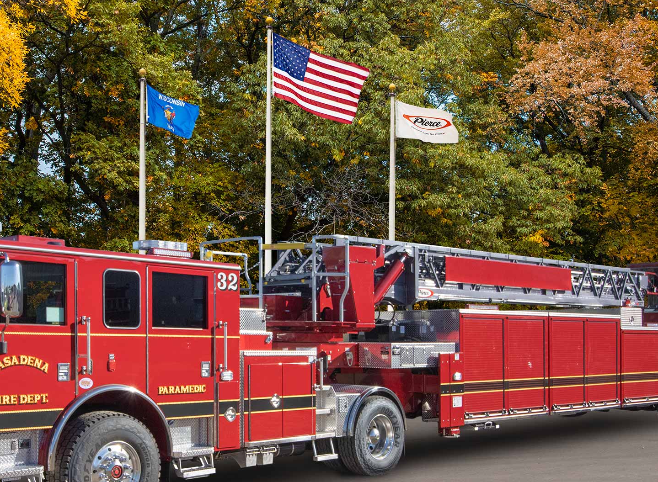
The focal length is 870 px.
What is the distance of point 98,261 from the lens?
26.6 feet

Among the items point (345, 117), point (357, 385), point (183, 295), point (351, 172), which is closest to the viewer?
point (183, 295)

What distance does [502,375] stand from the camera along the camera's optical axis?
42.3 feet

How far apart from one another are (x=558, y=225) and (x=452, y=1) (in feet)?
32.7

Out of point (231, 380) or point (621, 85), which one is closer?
point (231, 380)

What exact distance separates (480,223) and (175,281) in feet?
64.4

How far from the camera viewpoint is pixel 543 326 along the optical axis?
13.7 m

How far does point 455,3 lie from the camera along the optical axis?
33.6m

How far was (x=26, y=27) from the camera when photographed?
23.1 metres

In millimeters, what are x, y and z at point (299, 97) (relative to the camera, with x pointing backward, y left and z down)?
(-19128, 657, -3159)

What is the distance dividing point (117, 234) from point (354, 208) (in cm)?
762

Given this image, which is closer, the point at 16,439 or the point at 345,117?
the point at 16,439

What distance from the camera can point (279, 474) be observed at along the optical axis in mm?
11258

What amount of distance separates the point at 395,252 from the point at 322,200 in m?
14.7

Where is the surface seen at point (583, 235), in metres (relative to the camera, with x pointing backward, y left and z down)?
(-36.75, -10.43, -0.23)

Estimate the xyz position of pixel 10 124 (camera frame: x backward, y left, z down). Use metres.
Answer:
(-28.81, 10.82, -3.95)

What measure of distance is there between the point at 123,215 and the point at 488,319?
55.6 feet

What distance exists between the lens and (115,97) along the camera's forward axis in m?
27.0

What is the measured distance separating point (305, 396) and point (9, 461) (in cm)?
364

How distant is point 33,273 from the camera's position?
762 cm

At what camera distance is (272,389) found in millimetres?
9597

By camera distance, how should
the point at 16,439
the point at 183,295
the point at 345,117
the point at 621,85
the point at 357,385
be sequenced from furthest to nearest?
1. the point at 621,85
2. the point at 345,117
3. the point at 357,385
4. the point at 183,295
5. the point at 16,439
